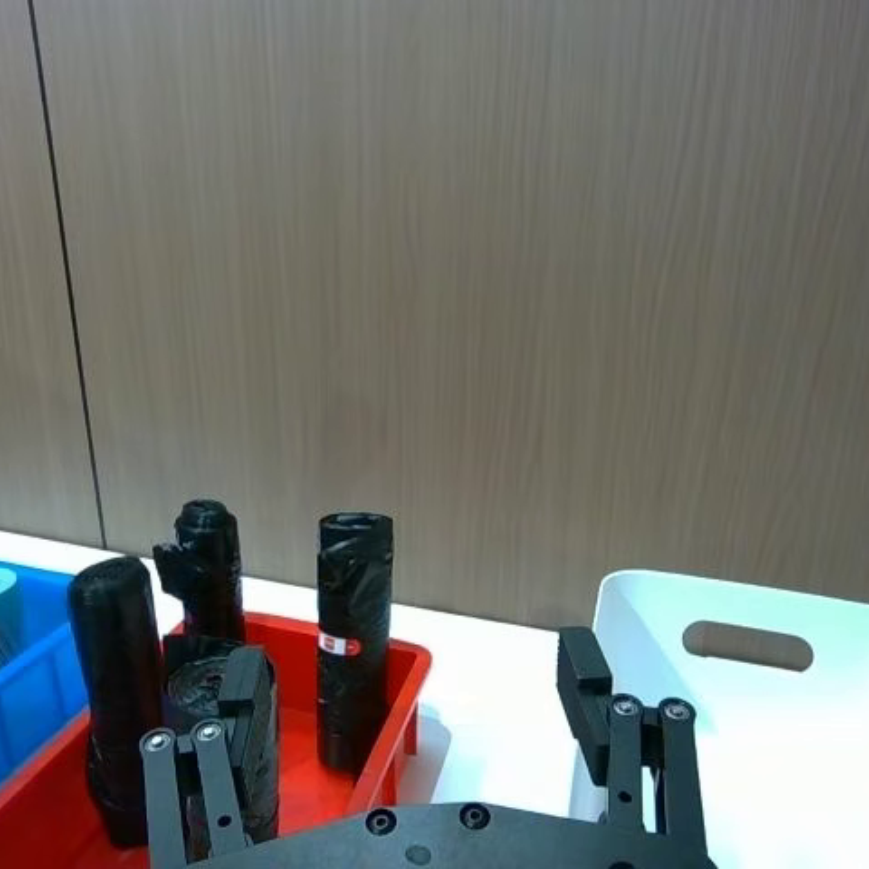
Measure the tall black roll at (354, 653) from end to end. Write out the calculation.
Real size ≈ 16.4 cm
Edges: (354, 513), (354, 772)
Apparent size = 772 - 513 = 259 px
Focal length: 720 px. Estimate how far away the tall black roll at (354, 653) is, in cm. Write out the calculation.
Depth = focal length · real size / apparent size = 720 · 16.4 / 259 = 45.6 cm
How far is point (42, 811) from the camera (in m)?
0.366
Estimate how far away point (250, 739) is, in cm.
14.1
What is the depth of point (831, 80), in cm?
43.8
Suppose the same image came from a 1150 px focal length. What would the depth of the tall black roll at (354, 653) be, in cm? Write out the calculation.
Depth = focal length · real size / apparent size = 1150 · 16.4 / 259 = 72.8 cm
